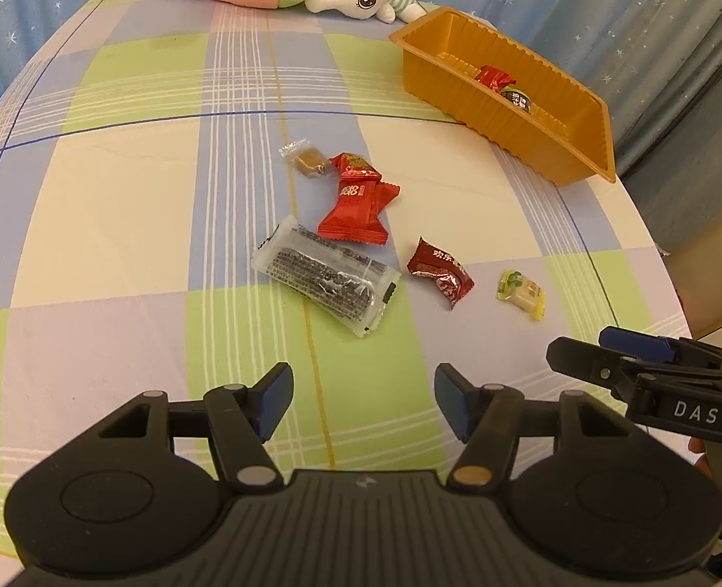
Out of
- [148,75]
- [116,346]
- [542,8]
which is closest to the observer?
[116,346]

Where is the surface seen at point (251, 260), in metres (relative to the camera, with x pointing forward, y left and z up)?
(0.241, 0.074, 0.022)

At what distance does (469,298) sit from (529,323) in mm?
57

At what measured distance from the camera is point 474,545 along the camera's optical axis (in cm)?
4.4

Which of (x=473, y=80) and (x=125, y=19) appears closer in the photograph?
(x=473, y=80)

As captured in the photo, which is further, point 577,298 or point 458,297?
point 577,298

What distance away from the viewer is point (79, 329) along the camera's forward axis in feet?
0.619

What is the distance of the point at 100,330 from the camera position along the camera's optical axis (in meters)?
0.193

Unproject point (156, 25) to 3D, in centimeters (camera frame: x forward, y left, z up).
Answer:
(33.9, 27.6, 35.4)

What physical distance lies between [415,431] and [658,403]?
0.472 feet

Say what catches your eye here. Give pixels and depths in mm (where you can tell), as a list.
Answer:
- big red pack [357,210]: 251 mm
- yellow candy [520,293]: 271 mm
- orange tray [563,149]: 310 mm
- dark red candy [438,272]: 256 mm
- small clear-wrapped brown sweet [307,160]

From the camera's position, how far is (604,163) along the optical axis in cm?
31.6

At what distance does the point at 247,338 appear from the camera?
0.717ft

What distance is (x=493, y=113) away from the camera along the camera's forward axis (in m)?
0.326

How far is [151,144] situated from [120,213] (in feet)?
0.244

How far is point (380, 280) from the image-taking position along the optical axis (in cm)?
23.4

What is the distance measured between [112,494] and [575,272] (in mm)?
373

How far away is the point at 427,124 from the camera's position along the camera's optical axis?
0.352 meters
